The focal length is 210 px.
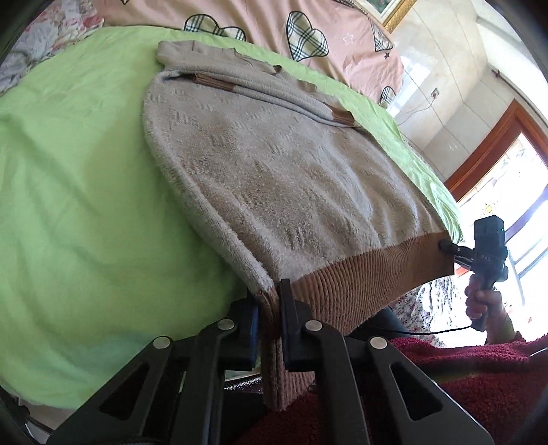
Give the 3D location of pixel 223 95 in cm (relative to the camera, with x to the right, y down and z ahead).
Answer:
(-6.8, -19.6, 25.6)

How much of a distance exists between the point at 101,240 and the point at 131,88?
22.4 cm

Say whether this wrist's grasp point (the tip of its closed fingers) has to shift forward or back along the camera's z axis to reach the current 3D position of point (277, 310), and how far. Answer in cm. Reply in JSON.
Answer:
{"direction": "back", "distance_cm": 3.0}

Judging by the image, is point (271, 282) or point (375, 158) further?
point (375, 158)

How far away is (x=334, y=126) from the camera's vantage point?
1.344 feet

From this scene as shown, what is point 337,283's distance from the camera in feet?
0.514

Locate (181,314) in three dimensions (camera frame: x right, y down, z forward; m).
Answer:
(-0.052, 0.048, 0.108)

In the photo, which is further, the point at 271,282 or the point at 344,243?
the point at 344,243

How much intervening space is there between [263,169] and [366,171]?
0.214 meters

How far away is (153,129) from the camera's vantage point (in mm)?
149

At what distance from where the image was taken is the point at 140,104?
0.571 feet

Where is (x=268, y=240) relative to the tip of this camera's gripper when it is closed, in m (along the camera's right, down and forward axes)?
(-0.002, -0.029, 0.007)

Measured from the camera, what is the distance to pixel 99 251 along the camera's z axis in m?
0.093

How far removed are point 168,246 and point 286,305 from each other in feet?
0.254

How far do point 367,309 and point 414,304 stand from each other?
2.981 feet

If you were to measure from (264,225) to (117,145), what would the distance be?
14.2 centimetres

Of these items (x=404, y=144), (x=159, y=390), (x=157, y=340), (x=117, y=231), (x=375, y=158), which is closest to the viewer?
(x=159, y=390)

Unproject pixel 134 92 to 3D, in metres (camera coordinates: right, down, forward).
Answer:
(-0.169, -0.172, 0.181)

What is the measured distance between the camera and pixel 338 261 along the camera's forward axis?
0.169 m

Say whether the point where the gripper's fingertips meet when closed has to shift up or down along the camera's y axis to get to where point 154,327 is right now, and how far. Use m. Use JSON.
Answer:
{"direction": "down", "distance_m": 0.019}

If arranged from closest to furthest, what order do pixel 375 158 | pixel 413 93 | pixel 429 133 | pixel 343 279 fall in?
pixel 343 279 → pixel 375 158 → pixel 413 93 → pixel 429 133

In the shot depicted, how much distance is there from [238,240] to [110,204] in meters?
0.089

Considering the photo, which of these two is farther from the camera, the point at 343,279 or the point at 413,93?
the point at 413,93

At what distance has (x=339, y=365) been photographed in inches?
2.17

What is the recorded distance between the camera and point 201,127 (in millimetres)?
188

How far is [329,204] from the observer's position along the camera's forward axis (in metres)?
0.196

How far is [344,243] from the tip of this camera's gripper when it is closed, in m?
0.086
